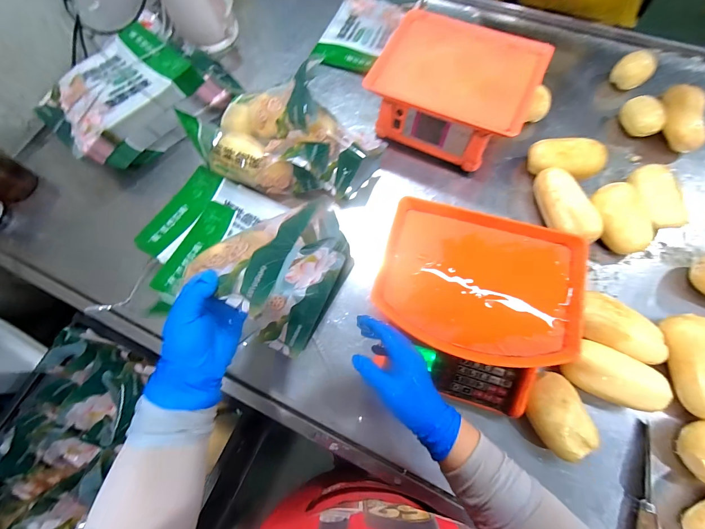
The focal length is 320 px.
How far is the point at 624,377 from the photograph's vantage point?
1.576 feet

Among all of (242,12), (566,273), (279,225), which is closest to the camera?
(279,225)

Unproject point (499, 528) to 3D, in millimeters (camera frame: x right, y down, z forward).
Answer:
(143, 257, 310)

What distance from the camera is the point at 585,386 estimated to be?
493mm

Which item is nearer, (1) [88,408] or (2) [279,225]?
(2) [279,225]

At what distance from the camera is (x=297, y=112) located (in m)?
0.561

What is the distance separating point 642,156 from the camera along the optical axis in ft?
2.277

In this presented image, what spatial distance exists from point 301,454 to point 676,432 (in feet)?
3.651

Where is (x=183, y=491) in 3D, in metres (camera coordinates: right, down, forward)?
(-0.163, 0.218, 0.307)

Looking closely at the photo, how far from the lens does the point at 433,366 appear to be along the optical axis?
0.489 metres

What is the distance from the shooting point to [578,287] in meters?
0.451

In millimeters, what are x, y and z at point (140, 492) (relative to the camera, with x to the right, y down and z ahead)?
(-191, 205, 287)

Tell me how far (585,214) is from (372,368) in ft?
1.602

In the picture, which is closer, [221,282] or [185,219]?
[221,282]

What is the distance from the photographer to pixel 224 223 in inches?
24.43

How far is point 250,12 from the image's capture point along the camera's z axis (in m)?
0.979

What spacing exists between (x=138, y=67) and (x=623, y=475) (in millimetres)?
1151

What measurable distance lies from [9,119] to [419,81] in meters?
0.930

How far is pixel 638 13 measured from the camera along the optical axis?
0.801 meters

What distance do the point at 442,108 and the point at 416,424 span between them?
0.553 metres

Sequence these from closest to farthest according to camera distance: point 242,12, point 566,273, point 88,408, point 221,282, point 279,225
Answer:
point 221,282
point 279,225
point 566,273
point 88,408
point 242,12

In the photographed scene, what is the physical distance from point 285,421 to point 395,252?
0.311 meters
